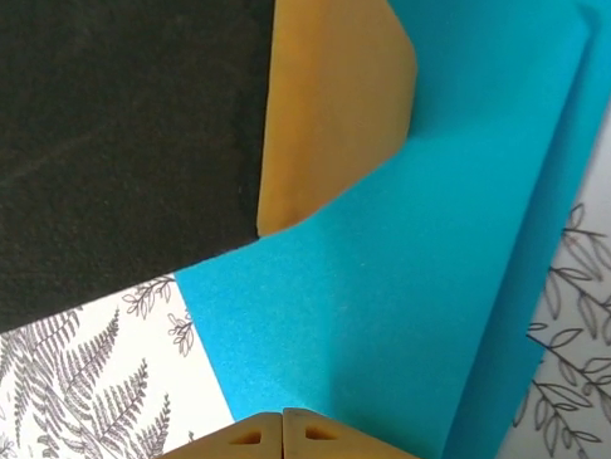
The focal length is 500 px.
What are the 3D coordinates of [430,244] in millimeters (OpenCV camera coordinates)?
(21, 3, 86)

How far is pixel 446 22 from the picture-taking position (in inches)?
3.22

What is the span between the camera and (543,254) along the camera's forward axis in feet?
0.250

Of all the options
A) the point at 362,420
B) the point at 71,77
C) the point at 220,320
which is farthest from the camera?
the point at 220,320

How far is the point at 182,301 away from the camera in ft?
0.419

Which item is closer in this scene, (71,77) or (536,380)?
(71,77)

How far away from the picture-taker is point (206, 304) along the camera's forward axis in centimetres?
12.1

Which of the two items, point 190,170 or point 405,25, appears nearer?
point 190,170

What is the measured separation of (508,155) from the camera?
7.8cm

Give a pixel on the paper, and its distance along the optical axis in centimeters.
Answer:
(443,233), 8.5 centimeters

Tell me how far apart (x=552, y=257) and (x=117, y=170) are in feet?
0.205

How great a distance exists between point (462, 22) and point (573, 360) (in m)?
0.055

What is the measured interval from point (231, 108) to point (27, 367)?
186mm

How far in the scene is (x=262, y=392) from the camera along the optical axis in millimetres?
113

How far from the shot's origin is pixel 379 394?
0.095 m

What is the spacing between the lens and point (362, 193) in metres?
0.093

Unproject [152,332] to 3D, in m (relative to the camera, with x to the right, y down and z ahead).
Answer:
(-0.043, 0.029, 0.137)

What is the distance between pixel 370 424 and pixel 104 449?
108 mm
